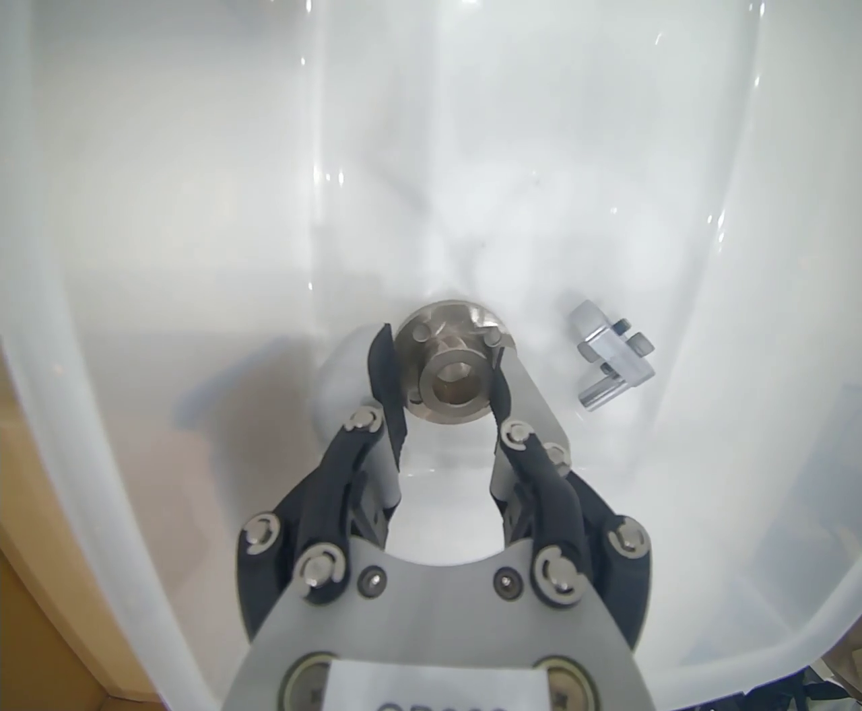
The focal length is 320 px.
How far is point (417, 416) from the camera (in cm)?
14.2
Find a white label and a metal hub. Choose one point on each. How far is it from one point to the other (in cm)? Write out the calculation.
White label: pixel (354, 685), depth ≈ 4.7 cm
Metal hub: pixel (447, 344), depth ≈ 13.0 cm
Offset across the image ≈ 6.0 cm
Depth offset = 13.0 - 4.7 = 8.3 cm
Straight-line distance = sqrt(offset across the image^2 + depth offset^2) = sqrt(6.0^2 + 8.3^2) = 10.2 cm
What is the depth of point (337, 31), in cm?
10.1
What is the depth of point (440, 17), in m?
0.102
